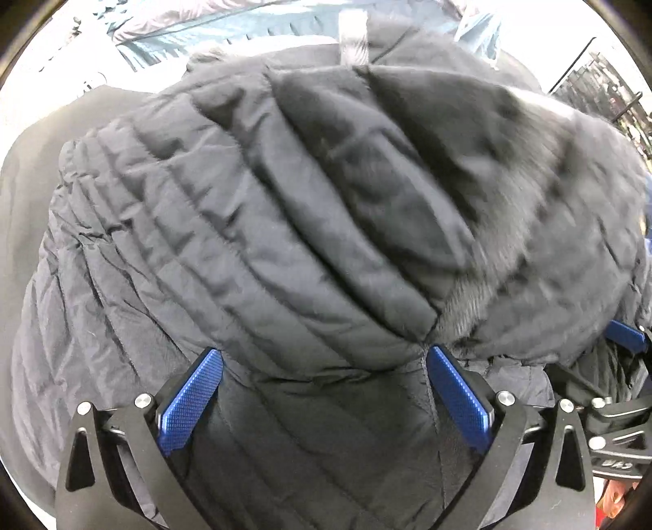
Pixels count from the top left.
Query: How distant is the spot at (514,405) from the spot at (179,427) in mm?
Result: 117 mm
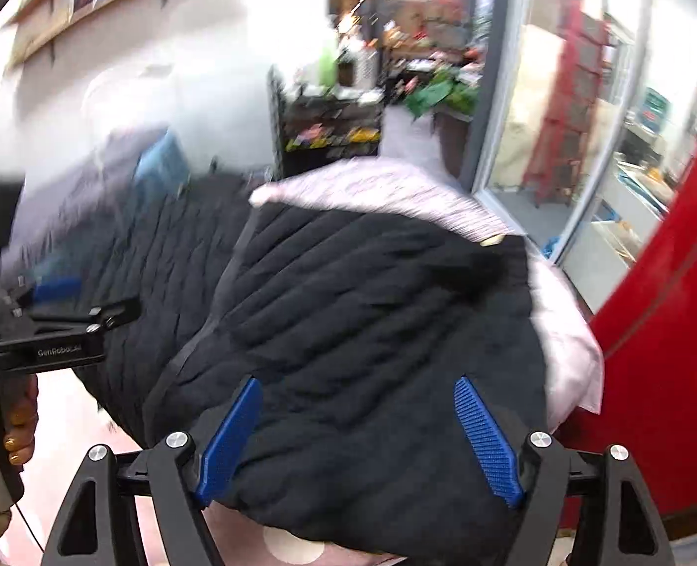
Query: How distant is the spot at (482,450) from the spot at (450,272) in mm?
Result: 141 mm
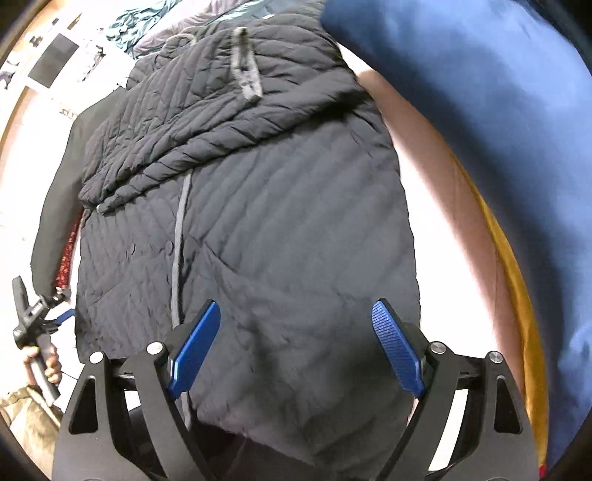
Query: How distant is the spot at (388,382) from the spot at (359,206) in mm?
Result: 134 mm
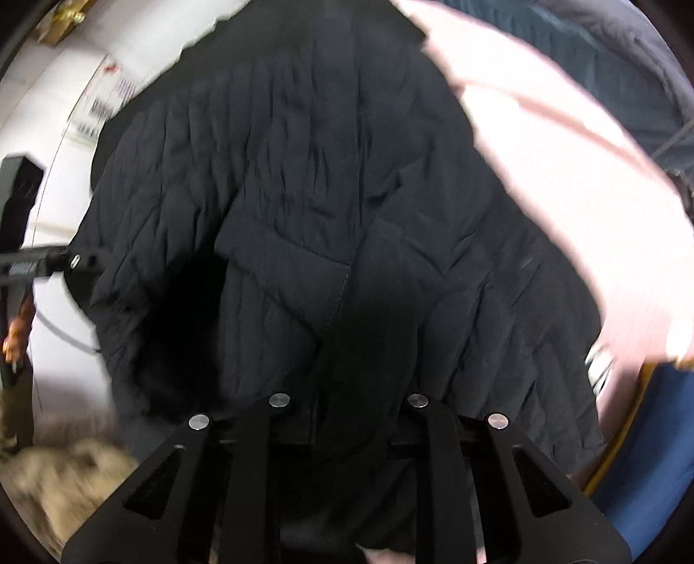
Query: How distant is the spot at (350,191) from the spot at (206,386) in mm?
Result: 144 mm
